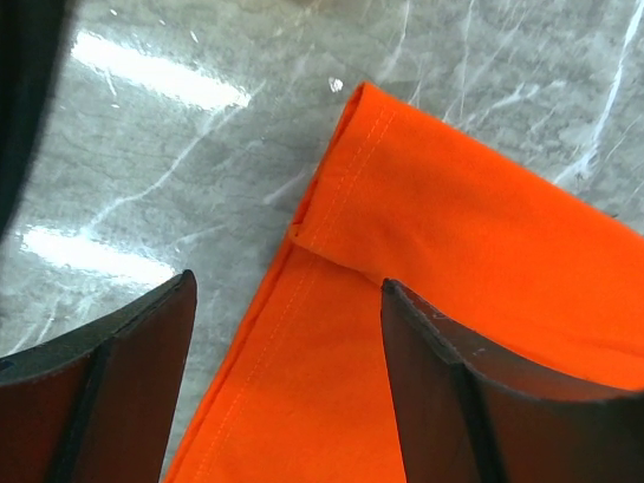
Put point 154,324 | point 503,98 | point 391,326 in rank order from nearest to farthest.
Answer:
point 154,324
point 391,326
point 503,98

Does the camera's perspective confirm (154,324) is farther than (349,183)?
No

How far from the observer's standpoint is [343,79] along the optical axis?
222mm

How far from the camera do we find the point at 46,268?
0.711ft

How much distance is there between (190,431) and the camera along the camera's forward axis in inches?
9.79

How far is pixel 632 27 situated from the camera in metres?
0.24

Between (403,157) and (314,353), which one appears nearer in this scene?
(403,157)

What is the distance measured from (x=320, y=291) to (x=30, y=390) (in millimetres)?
185

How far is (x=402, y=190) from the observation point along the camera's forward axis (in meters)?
0.23

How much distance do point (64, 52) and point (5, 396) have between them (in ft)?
0.62

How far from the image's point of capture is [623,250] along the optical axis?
0.870 feet

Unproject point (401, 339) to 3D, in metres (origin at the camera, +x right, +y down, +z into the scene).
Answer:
(0.020, 0.025, 0.121)

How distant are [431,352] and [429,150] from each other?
0.16 meters

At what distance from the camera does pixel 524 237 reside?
25.2cm

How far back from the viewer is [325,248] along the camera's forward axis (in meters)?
0.23

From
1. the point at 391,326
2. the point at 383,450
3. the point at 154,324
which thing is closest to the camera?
the point at 154,324

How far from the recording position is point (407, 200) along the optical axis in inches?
9.26

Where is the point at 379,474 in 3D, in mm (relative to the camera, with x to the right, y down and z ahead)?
(34, 138, 277)

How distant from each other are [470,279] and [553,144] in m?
0.09

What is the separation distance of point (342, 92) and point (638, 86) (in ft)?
0.54

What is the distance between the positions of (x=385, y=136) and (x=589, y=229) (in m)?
0.13

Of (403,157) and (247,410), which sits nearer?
(403,157)

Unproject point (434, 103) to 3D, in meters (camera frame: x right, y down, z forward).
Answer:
(0.056, -0.070, 0.233)
